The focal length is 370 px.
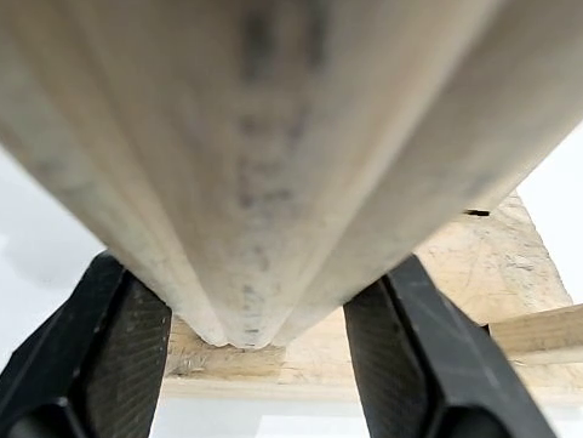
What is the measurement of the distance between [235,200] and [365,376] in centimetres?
5.0

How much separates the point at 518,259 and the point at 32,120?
212 mm

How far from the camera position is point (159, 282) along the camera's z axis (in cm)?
6.6

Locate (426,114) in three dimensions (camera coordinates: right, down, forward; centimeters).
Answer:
(1.4, -1.1, 3.9)

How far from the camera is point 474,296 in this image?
17.3cm

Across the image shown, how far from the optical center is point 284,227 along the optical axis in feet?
0.176

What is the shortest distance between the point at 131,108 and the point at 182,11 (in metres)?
0.012

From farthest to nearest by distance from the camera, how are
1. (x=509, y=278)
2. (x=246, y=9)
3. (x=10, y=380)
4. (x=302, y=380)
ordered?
(x=509, y=278)
(x=302, y=380)
(x=10, y=380)
(x=246, y=9)

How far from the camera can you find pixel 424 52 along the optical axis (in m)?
0.033

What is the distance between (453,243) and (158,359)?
0.527 feet

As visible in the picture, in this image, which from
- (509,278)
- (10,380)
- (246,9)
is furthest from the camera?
(509,278)

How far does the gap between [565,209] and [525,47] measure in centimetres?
28.5

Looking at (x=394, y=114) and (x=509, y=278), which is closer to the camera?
(x=394, y=114)

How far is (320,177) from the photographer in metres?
0.045

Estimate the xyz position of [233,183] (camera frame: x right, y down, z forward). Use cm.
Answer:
(-0.7, -0.4, 4.5)

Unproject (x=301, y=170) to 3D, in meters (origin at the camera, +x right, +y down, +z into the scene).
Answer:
(0.001, -0.006, 0.043)

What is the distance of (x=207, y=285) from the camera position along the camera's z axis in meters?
0.065

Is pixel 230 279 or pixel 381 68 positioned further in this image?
pixel 230 279

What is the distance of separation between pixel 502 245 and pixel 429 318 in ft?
0.522

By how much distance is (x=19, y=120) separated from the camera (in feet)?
0.118

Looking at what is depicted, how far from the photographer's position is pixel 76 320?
59mm

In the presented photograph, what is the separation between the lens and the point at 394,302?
0.213ft

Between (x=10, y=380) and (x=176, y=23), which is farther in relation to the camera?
(x=10, y=380)
